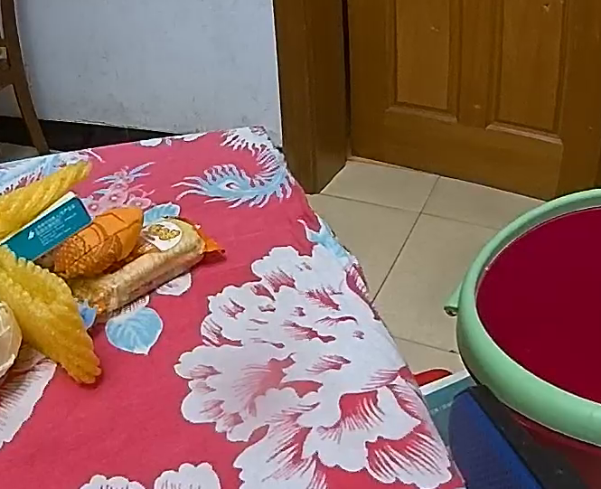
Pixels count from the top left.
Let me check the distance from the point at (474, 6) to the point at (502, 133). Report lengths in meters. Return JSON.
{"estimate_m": 0.36}
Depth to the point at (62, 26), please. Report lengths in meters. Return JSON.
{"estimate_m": 1.66}
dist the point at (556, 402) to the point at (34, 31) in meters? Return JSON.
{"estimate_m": 1.99}
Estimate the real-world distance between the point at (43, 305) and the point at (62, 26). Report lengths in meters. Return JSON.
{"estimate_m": 1.77}
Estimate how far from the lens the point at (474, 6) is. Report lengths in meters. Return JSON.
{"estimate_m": 1.36}
